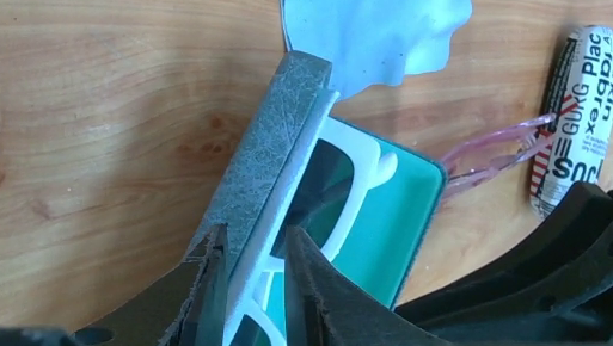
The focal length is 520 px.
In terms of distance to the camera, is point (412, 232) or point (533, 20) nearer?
point (412, 232)

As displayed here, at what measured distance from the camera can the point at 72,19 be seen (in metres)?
0.169

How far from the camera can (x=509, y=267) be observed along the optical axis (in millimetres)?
235

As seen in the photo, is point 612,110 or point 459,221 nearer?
point 459,221

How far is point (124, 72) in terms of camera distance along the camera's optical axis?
0.608ft

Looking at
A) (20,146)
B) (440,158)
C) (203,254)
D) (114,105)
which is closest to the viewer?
(203,254)

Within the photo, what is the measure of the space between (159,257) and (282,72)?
0.301 ft

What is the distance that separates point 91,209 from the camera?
186 millimetres

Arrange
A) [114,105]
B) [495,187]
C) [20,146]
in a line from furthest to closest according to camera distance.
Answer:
[495,187] → [114,105] → [20,146]

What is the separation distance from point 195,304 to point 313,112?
10.8cm

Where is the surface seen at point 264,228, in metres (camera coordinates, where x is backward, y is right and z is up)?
(-0.174, -0.014, -0.019)

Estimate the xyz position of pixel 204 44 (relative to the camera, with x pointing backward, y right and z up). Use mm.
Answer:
(-207, -42, 52)

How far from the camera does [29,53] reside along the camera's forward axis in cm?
16.1

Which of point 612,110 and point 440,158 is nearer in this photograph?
point 440,158

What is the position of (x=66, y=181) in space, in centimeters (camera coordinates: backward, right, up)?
(-17.8, -8.6, -0.3)

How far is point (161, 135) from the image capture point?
201mm

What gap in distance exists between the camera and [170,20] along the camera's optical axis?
19.4cm

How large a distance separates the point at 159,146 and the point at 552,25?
0.344m

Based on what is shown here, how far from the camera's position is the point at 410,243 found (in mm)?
243

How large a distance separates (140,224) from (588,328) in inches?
6.95

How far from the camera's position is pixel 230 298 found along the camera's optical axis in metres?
0.172

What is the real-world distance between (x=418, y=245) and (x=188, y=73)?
12.9 cm
